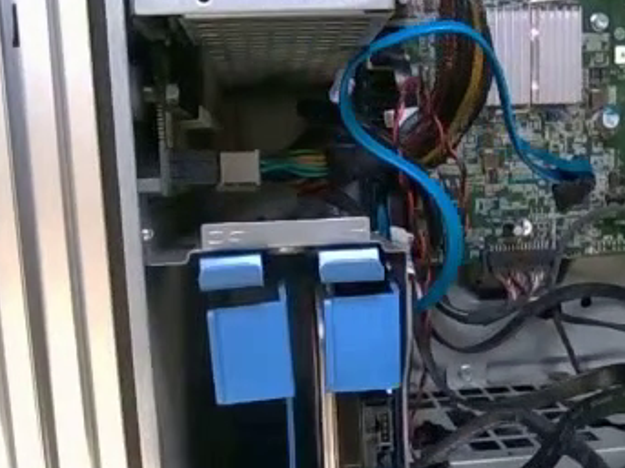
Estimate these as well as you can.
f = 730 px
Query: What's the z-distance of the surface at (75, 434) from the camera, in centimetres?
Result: 34.0 cm.
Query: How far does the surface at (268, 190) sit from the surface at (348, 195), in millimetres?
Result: 32 mm.
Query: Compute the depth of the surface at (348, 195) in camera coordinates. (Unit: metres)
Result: 0.276 m.
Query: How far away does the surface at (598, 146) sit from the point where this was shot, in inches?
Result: 13.1 in.
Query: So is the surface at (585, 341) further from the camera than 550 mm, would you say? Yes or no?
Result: No.
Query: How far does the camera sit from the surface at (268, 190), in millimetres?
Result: 265 mm.
